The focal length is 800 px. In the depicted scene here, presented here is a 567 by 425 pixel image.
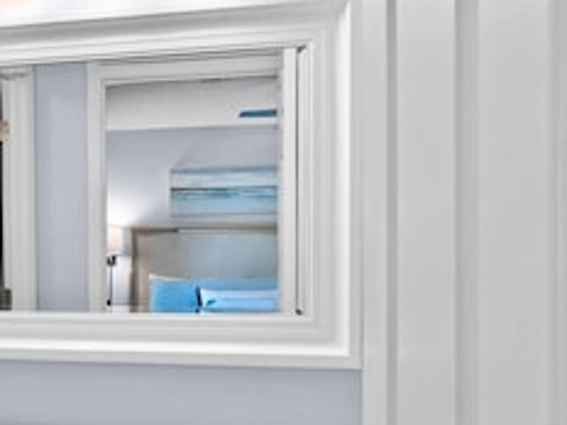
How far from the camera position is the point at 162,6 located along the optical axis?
5.72ft

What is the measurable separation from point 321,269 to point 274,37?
481 millimetres

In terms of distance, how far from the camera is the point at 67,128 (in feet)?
5.70

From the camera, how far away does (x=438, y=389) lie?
64cm

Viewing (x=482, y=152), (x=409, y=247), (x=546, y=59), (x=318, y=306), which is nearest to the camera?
(x=546, y=59)

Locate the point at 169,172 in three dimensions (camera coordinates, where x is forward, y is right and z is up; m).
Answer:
(1.72, -0.24, 0.09)

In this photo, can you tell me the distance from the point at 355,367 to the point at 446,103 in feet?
3.55

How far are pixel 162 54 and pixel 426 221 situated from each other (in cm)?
116

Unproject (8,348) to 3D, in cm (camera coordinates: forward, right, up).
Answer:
(167, -60, -29)

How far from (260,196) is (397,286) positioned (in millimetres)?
937

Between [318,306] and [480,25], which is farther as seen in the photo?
[318,306]

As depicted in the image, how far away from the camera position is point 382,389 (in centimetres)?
83

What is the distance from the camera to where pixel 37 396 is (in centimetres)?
168

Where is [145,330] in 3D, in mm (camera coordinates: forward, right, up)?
(1690, -292, -252)

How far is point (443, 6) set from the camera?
0.65 metres

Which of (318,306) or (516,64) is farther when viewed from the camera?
(318,306)

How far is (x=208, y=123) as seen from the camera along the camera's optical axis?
1722mm

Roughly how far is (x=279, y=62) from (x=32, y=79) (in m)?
0.54

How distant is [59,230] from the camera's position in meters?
1.71

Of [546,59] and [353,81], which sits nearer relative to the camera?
[546,59]

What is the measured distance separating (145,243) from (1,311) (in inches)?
14.3

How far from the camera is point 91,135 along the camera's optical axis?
1.74m

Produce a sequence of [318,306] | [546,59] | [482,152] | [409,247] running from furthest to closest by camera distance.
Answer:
1. [318,306]
2. [409,247]
3. [482,152]
4. [546,59]
